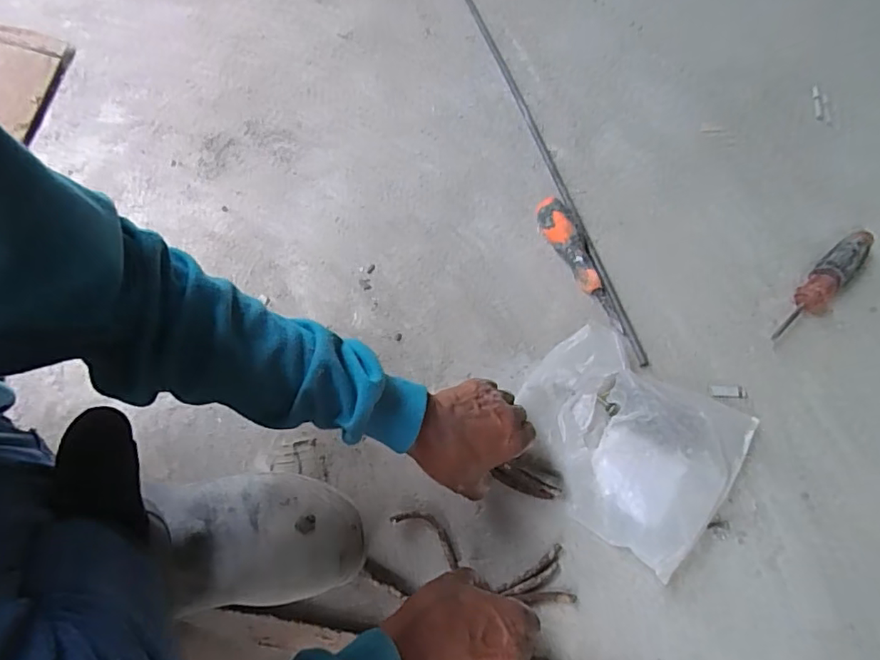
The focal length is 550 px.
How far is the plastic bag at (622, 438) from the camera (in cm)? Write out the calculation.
Edges: (527, 376), (719, 509)
Physical size across the view ≈ 21.6 cm
Size in the image = √((719 − 527)² + (509 − 376)²) = 234 px
Distance from the camera = focal length × physical size ÷ size in the image = 550 × 21.6 ÷ 234 = 50.8 cm
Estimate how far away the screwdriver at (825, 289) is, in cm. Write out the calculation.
Edges: (869, 231), (772, 341)
Physical size across the view ≈ 14.7 cm
Size in the image = √((869 − 772)² + (341 − 231)²) = 147 px
Distance from the camera = focal length × physical size ÷ size in the image = 550 × 14.7 ÷ 147 = 55.0 cm
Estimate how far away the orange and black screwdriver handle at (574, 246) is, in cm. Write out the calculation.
Edges: (544, 198), (593, 295)
Physical size across the view ≈ 11.7 cm
Size in the image = √((593 − 544)² + (295 − 198)²) = 109 px
Distance from the camera = focal length × physical size ÷ size in the image = 550 × 11.7 ÷ 109 = 59.0 cm
